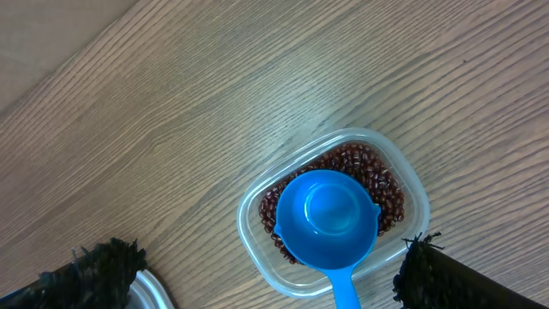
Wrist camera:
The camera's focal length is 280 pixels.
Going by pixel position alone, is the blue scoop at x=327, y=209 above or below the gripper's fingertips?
above
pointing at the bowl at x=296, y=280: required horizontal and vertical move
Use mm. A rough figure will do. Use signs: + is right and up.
(22, -144)
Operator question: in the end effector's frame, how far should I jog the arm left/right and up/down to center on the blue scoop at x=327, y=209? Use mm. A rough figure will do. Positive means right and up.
(53, -92)
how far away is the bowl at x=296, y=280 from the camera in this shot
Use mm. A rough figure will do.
259
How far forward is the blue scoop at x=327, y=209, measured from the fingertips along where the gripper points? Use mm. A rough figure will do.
153
